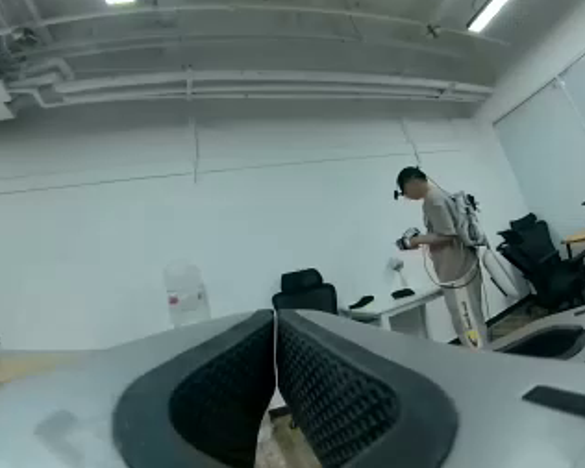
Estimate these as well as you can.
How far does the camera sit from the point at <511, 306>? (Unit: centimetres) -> Around 296.7 cm.
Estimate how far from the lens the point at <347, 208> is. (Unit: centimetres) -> Around 264.7 cm.
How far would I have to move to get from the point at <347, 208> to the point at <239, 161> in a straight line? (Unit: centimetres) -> Around 110.1 cm.
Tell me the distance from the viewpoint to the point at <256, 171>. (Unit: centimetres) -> Around 247.7 cm.
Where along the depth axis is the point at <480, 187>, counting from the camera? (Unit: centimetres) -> Around 324.4 cm.
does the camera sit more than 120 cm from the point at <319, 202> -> Yes.
